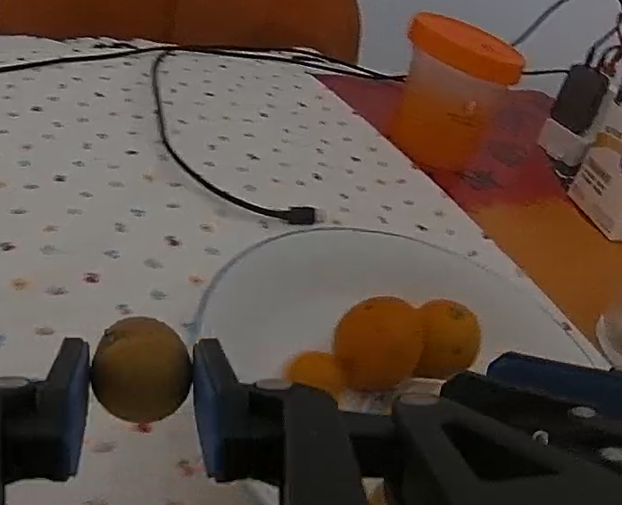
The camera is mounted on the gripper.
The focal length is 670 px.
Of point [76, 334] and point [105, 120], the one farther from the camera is point [105, 120].
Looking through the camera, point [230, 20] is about 79.2 centimeters away.
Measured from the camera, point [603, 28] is 84.8 centimeters away.
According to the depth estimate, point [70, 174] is 36.1 centimeters from the camera.
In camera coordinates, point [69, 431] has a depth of 9.8 centimeters.
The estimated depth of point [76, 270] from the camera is 30.0 centimeters.
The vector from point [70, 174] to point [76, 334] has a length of 12.7 centimeters.
